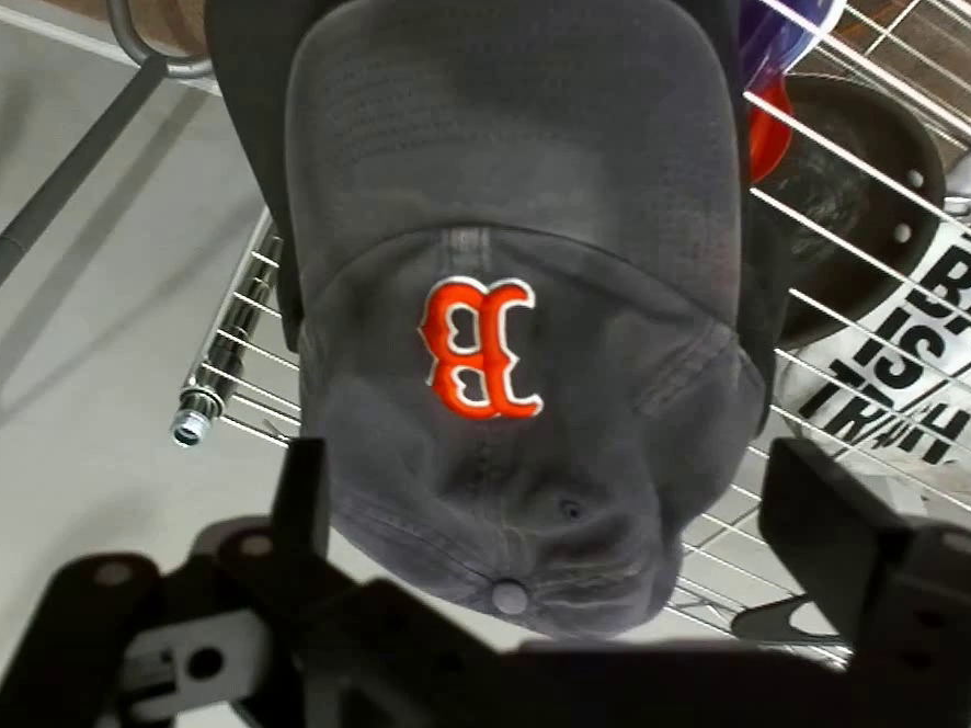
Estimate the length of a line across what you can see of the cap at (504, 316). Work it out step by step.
Actual size ≈ 15.5 cm
Edges: (302, 329), (738, 302)
Size in pixels = √((738 − 302)² + (329 − 302)²) = 437 px
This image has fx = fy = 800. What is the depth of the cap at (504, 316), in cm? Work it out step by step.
Depth = focal length × actual size ÷ size in pixels = 800 × 15.5 ÷ 437 = 28.4 cm
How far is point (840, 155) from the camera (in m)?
0.58
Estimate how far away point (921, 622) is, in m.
0.09
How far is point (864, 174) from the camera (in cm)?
64.0
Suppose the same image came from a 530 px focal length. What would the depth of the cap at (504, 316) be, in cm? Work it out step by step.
Depth = focal length × actual size ÷ size in pixels = 530 × 15.5 ÷ 437 = 18.8 cm
